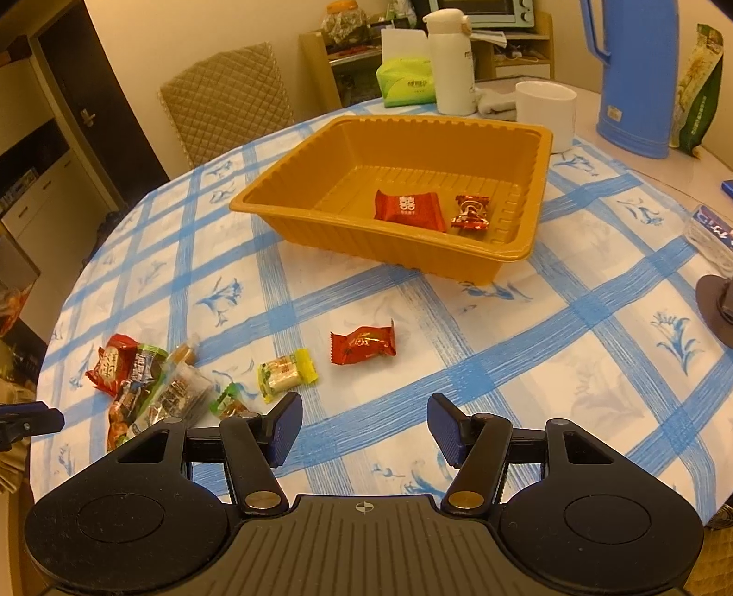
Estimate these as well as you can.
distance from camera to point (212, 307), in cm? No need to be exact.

It's roughly 32 cm from the lens.

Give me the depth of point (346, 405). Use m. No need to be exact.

Somewhere near 0.23 m.

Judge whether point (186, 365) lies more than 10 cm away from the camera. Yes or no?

yes

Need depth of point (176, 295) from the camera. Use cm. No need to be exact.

About 35 cm from the camera.

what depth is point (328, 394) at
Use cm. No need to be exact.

Roughly 23 cm.

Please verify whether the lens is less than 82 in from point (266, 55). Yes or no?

yes

